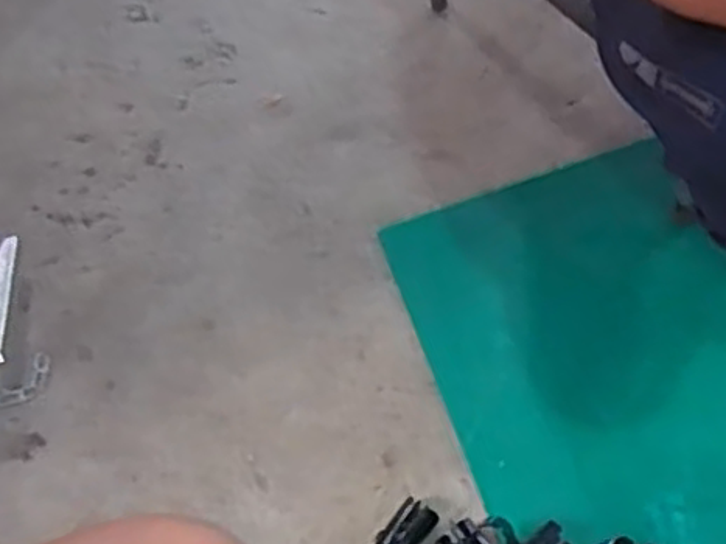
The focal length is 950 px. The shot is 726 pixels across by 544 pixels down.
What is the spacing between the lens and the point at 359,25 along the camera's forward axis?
3.455ft

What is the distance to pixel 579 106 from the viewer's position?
3.169 feet

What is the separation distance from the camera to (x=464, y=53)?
1.02 metres

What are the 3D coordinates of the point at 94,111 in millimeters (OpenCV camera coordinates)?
(-277, -169, 1036)

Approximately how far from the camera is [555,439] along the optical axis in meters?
0.82

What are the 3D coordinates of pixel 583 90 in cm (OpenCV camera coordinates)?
(23.5, -19.2, 98.1)

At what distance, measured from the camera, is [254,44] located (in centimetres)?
105.8

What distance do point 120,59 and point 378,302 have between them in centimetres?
41.1

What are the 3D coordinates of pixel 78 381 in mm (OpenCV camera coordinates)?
(-251, 99, 889)

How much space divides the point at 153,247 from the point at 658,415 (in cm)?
50.7

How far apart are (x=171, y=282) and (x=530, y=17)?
49.2cm

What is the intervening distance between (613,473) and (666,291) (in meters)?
0.18

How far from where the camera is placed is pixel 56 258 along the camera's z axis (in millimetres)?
963

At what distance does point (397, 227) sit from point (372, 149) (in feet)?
0.30

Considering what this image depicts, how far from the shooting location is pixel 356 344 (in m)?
0.88

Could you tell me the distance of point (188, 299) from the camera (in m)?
0.93

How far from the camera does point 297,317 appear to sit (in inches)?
35.38

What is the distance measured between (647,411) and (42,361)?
550 millimetres
